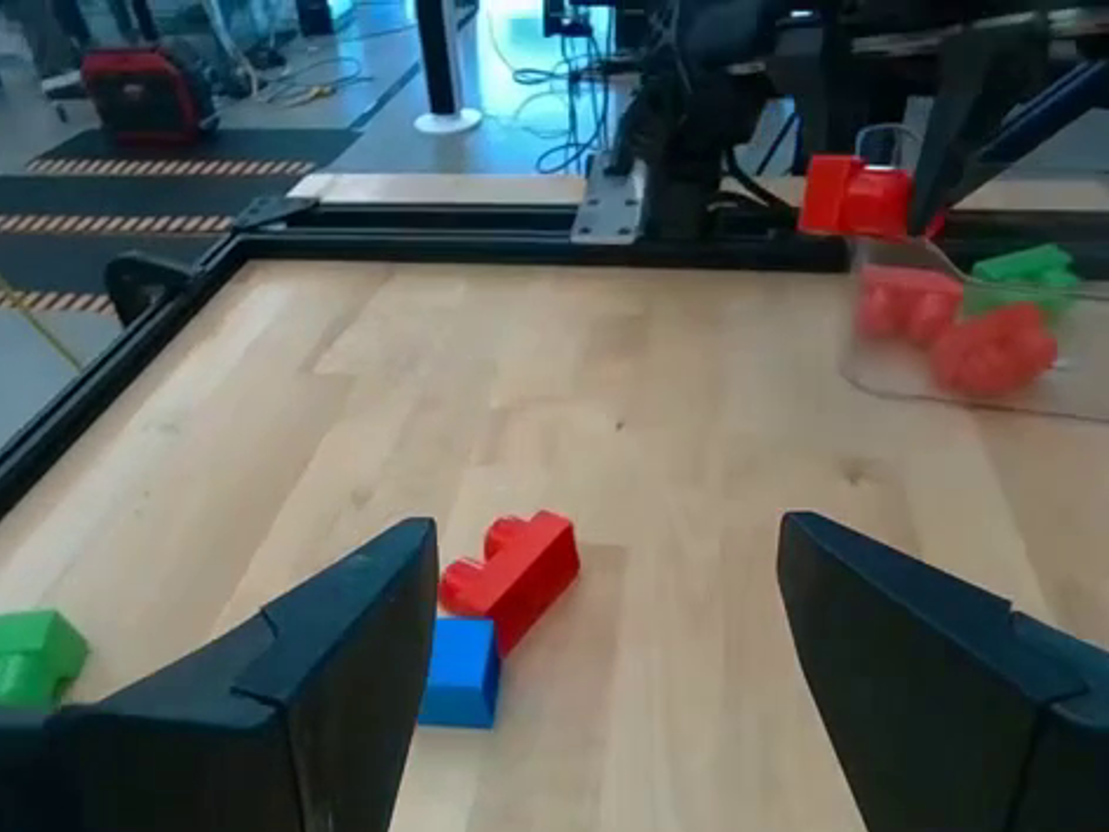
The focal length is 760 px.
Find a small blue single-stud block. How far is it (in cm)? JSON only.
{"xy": [461, 694], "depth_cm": 29.5}
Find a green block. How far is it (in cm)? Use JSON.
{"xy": [1, 659], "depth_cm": 31.8}
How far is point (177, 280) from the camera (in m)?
0.584
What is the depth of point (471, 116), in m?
3.602
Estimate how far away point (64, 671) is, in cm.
33.5
